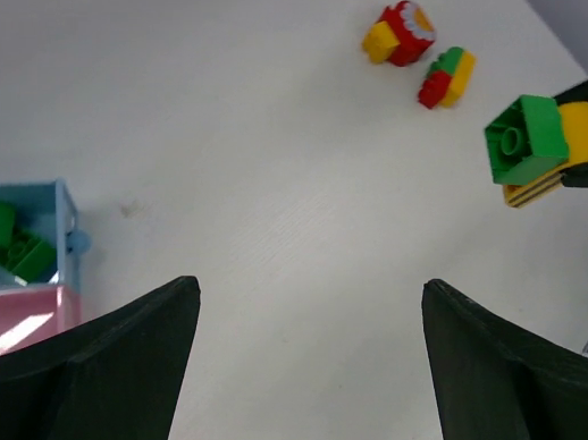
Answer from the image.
Determine which is closer to the fingertips between the green lego near (526, 138) and the yellow brick near (379, 43). The green lego is closer.
Could you work out how far sideways the hand has to go to line up with the green brick near (28, 255)? About 20.7 cm to the left.
Report the depth value at the green brick near (28, 255). 31.6 cm, roughly.
